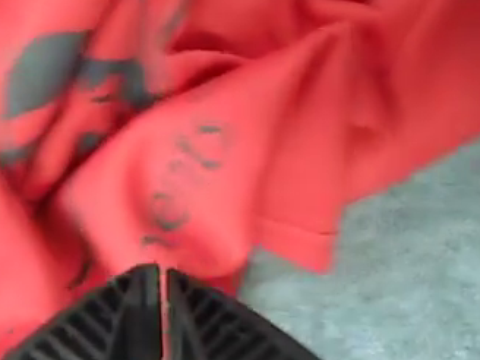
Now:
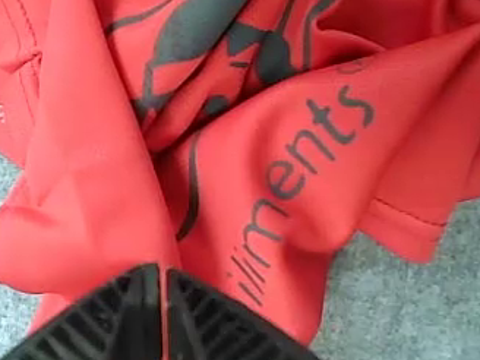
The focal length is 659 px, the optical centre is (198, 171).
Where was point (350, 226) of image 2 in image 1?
[242, 246]
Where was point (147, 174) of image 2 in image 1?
[18, 233]
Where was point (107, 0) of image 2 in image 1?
out of view
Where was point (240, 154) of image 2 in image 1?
[114, 194]
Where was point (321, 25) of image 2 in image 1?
[174, 48]
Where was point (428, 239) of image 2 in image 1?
[321, 248]
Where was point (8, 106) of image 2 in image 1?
out of view
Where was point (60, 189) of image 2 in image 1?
out of view
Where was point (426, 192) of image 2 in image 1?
[306, 204]
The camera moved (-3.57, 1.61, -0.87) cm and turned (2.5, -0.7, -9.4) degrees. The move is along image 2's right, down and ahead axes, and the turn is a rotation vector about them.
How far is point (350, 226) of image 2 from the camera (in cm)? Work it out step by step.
Same point in image 1: (242, 246)
Lens distortion: small
Corrected for the turn = (242, 246) rotated by (-2.5, 0.7, 9.4) degrees = (235, 282)
Shift in x = 235 - 350 = -115 px
Pixels from centre = 235 - 198 = 37 px
Depth = (focal length * move right - pixels from centre * move ahead) / shift = (659 * (-3.57) - 37 * (-0.87)) / (-115) = (-2352.63 - (-32.19)) / (-115) = -2320.44 / (-115) = 20.2 cm
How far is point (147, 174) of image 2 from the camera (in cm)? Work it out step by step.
Same point in image 1: (18, 233)
Lens distortion: small
Corrected for the turn = (18, 233) rotated by (-2.5, 0.7, 9.4) degrees = (16, 232)
Shift in x = 16 - 147 = -131 px
Pixels from centre = 16 - 198 = -182 px
Depth = (focal length * move right - pixels from centre * move ahead) / shift = (659 * (-3.57) - (-182) * (-0.87)) / (-131) = (-2352.63 - 158.34) / (-131) = -2510.97 / (-131) = 19.2 cm
